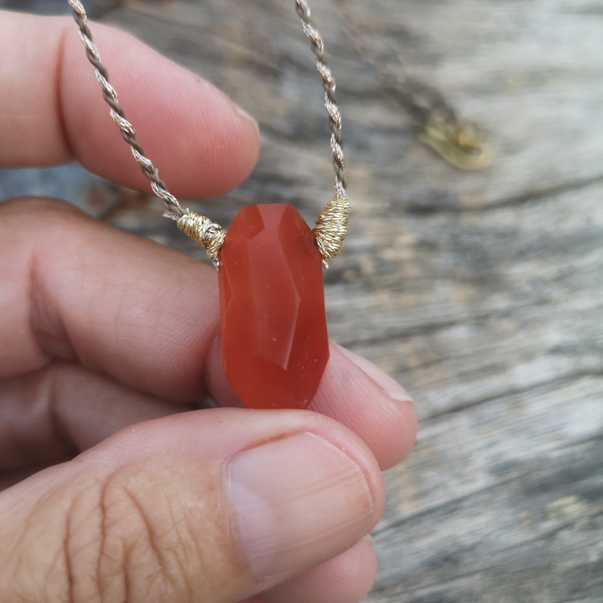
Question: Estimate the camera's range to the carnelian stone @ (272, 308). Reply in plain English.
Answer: Maybe 10.6 cm.

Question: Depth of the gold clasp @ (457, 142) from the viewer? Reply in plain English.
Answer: Depth: 15.2 cm.

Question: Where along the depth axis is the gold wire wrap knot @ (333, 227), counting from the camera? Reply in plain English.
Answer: About 11.1 cm from the camera.

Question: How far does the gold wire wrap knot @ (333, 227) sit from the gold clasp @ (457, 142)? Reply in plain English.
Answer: 5.0 cm

